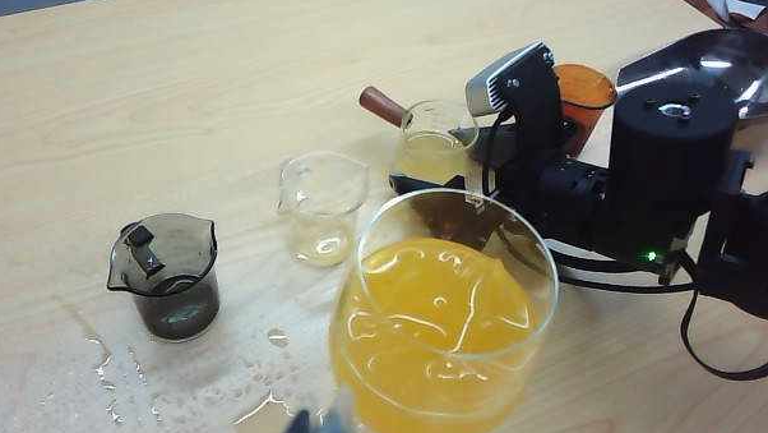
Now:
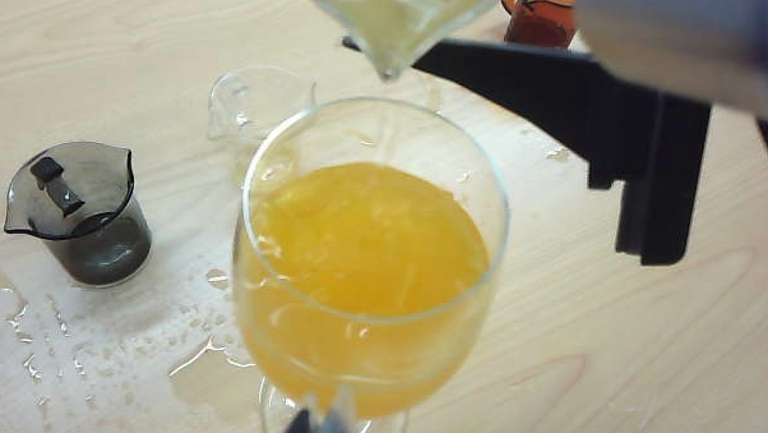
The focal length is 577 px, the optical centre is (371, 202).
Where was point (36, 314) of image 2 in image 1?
[118, 364]
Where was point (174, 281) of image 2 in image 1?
[239, 339]
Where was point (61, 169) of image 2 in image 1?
[152, 236]
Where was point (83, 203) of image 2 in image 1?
[163, 266]
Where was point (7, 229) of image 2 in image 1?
[109, 286]
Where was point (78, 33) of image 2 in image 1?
[157, 118]
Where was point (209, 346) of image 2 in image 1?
[270, 399]
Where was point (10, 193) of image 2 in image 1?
[113, 255]
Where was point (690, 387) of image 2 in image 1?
out of view
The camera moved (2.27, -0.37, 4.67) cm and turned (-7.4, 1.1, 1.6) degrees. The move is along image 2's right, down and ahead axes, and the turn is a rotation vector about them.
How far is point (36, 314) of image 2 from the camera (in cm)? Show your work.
Match in image 1: (118, 364)
Lens distortion: small
With the camera's turn undone = (118, 364) rotated by (7.4, -1.1, -1.6) degrees = (116, 294)
Parallax in x = 116 - 36 = 80 px
Pixels from centre = 116 - 371 = -255 px
Depth = (focal length * move right - pixels from centre * move ahead) / parallax = (577 * 2.27 - (-255) * 4.67) / 80 = (1309.79 - (-1190.85)) / 80 = 2500.64 / 80 = 31.3 cm
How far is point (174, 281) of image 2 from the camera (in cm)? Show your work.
Match in image 1: (239, 339)
Lens distortion: small
With the camera's turn undone = (239, 339) rotated by (7.4, -1.1, -1.6) degrees = (233, 266)
Parallax in x = 233 - 174 = 59 px
Pixels from centre = 233 - 371 = -138 px
Depth = (focal length * move right - pixels from centre * move ahead) / parallax = (577 * 2.27 - (-138) * 4.67) / 59 = (1309.79 - (-644.46)) / 59 = 1954.25 / 59 = 33.1 cm
